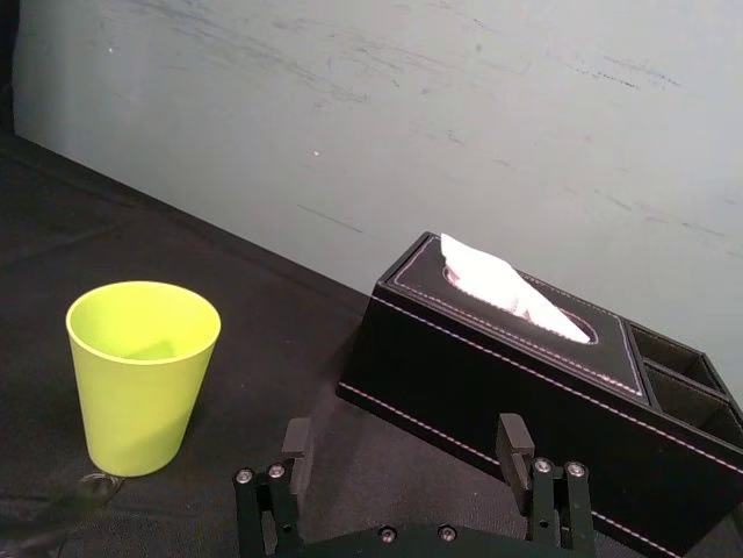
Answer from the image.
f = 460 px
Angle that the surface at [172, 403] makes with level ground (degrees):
84 deg
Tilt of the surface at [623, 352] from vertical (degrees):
89 deg
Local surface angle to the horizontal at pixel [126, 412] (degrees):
84 deg
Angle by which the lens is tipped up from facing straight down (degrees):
63 deg
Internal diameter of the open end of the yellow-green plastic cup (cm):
5.8 centimetres
